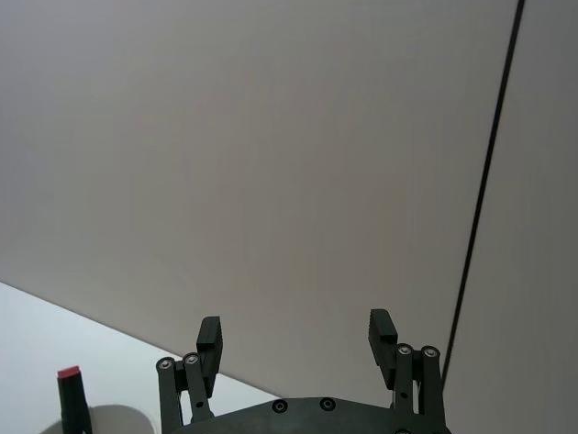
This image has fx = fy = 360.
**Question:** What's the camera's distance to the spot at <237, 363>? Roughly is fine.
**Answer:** About 46 cm

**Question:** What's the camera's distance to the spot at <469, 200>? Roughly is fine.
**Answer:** About 29 cm

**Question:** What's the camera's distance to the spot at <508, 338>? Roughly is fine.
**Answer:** About 31 cm

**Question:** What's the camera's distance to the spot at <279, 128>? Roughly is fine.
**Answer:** About 36 cm

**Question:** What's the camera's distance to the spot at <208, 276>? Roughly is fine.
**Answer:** About 45 cm

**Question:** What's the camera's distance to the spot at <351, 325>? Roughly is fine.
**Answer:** About 37 cm

